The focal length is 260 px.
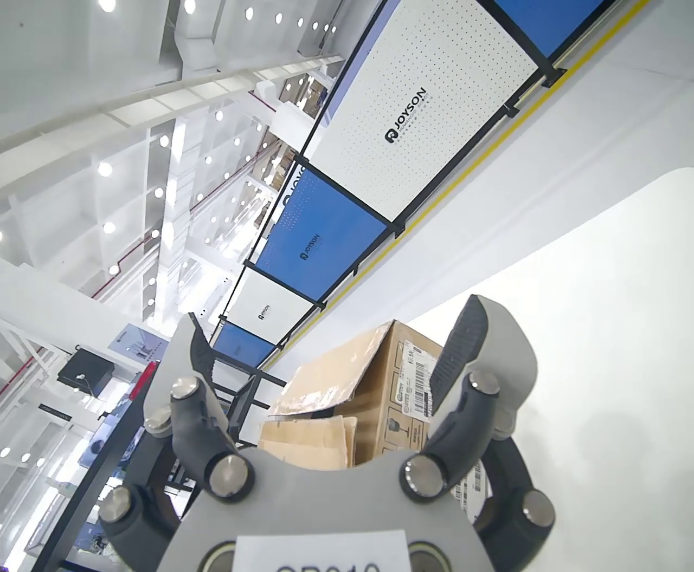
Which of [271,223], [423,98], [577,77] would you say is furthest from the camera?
[271,223]

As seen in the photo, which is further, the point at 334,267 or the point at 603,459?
the point at 334,267

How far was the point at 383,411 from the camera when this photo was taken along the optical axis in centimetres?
25.8

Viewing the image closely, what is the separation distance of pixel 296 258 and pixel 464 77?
6.831 ft

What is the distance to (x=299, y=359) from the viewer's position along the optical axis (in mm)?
3173

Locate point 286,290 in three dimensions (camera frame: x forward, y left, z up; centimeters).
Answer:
(303.3, 56.7, 0.4)

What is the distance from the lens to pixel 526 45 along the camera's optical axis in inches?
57.32

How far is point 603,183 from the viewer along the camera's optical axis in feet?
3.105

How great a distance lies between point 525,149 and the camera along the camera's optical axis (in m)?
1.476

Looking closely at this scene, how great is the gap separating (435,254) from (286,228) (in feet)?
4.844

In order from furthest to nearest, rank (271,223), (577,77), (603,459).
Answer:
1. (271,223)
2. (577,77)
3. (603,459)

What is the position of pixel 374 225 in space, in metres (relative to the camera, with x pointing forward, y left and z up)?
(2.493, -0.370, 0.629)

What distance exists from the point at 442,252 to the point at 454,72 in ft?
4.099

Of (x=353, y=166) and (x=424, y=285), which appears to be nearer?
(x=424, y=285)

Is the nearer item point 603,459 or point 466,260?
point 603,459

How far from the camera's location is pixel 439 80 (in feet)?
5.556

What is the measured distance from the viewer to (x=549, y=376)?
0.284 metres

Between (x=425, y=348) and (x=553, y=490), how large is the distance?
0.176m

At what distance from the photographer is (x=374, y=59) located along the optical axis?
66.11 inches

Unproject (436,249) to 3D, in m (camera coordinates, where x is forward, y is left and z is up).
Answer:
(1.796, -0.703, 0.288)

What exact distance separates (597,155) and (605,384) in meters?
1.375

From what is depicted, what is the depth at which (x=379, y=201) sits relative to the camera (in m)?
2.374

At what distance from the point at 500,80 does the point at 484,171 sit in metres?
0.626
